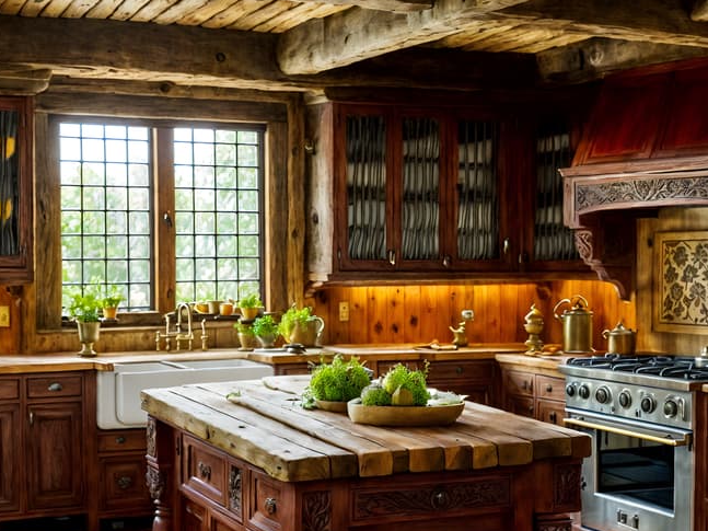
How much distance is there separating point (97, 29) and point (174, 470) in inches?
112

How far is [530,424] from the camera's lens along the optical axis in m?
3.90

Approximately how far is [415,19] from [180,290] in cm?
287

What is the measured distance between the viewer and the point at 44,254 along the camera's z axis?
6.57 metres

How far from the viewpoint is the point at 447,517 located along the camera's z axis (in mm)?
3467

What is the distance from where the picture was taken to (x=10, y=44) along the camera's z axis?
5.77 m

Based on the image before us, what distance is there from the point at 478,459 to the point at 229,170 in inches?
168

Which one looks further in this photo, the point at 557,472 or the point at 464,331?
the point at 464,331

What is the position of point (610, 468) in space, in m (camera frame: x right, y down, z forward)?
(1.42, 1.13, 5.89)

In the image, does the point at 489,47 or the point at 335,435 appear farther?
the point at 489,47

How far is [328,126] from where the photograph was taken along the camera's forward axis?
7011 mm

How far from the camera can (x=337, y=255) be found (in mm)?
6999

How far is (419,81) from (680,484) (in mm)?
3091

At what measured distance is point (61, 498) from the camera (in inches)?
238

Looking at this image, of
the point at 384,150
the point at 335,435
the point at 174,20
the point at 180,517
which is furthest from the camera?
the point at 384,150

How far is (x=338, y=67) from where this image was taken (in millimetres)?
6448

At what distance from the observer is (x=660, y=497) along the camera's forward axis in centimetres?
561

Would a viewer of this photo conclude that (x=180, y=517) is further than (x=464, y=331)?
No

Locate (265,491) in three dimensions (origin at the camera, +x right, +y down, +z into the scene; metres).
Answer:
(-0.30, 0.75, 3.45)

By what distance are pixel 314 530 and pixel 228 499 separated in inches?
26.7

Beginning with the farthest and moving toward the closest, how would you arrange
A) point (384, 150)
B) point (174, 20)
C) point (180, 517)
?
point (384, 150) > point (174, 20) > point (180, 517)

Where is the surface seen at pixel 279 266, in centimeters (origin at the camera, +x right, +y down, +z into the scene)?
(-52, 1, 726)

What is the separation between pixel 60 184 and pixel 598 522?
390cm
